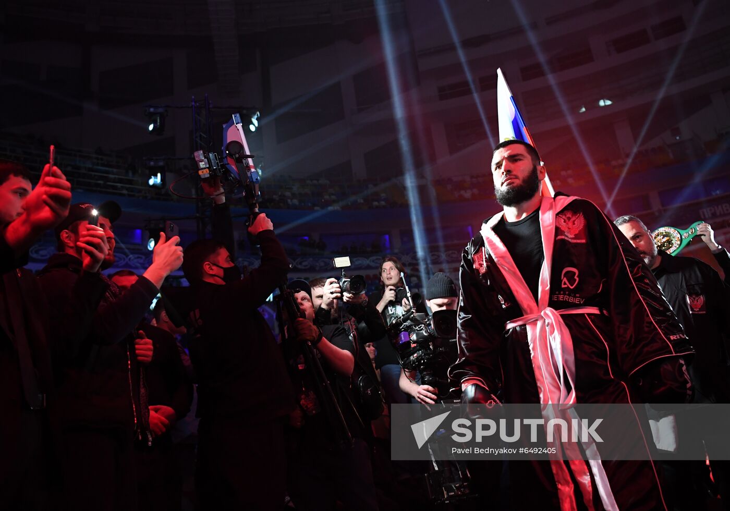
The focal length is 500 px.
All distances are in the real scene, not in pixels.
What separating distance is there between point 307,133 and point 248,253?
713 centimetres

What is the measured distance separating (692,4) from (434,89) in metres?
11.2

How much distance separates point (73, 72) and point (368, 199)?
13006mm

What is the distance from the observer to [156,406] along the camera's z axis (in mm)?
2678

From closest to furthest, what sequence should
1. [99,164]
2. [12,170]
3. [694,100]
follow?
[12,170] → [99,164] → [694,100]

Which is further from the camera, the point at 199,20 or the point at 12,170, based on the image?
the point at 199,20

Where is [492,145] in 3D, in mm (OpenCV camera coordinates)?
(5928, -5104, 23281)

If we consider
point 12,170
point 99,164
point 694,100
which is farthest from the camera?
point 694,100

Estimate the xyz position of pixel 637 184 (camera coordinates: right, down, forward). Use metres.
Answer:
(11.01, -2.87, 20.19)

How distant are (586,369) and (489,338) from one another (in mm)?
453

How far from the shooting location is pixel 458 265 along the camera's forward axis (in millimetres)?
20312

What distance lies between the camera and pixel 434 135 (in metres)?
24.0

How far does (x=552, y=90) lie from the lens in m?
22.8

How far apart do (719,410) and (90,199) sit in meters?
17.1

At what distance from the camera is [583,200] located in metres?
2.13

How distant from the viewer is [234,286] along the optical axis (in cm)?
249

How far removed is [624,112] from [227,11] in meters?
17.0

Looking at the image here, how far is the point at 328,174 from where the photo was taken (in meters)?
23.5

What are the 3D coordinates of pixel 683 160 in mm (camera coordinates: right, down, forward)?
(12279, -3645, 19281)

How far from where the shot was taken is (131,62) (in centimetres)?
2158

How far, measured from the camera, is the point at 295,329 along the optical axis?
100 inches

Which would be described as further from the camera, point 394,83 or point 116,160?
point 394,83

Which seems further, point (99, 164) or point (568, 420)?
point (99, 164)
